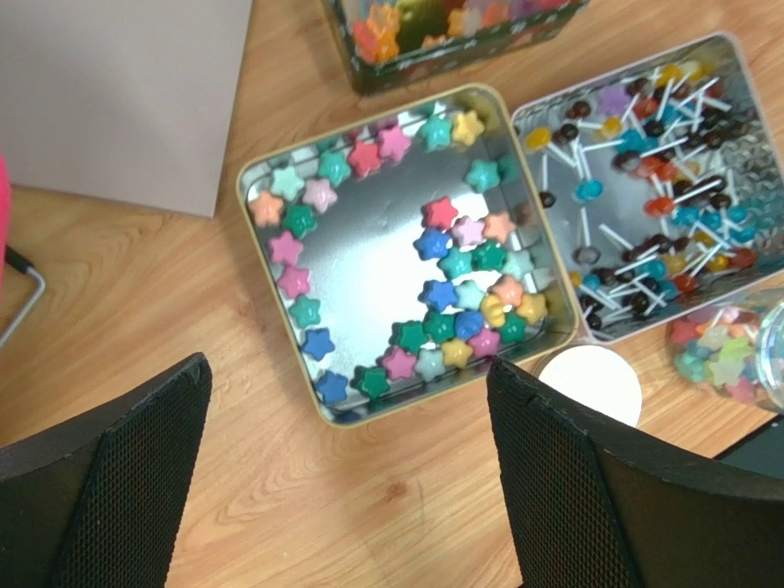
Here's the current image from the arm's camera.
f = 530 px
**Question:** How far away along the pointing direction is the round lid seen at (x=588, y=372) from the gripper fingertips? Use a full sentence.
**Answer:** Along the gripper's pointing direction, the round lid seen at (x=588, y=372) lies ahead of the fingertips by 5 in.

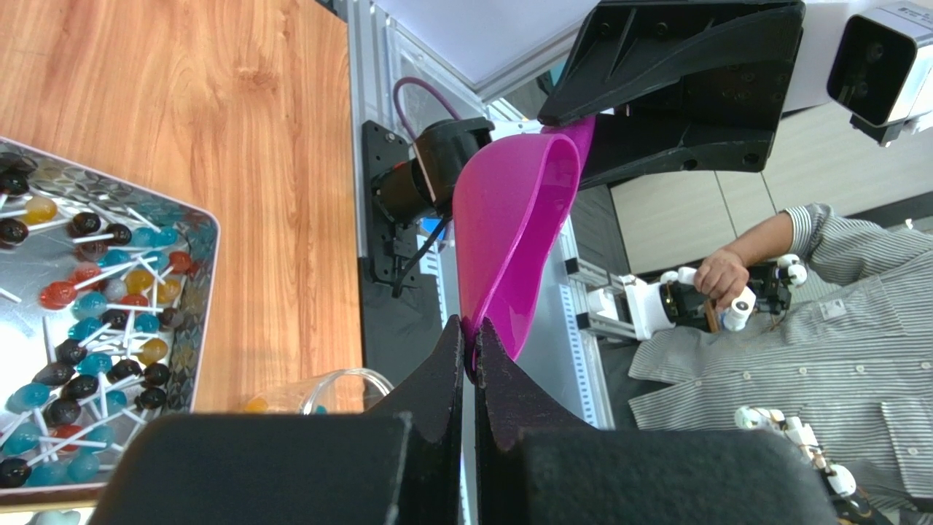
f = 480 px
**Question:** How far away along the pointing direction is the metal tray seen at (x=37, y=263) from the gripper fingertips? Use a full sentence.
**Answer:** Along the gripper's pointing direction, the metal tray seen at (x=37, y=263) lies ahead of the fingertips by 4 in.

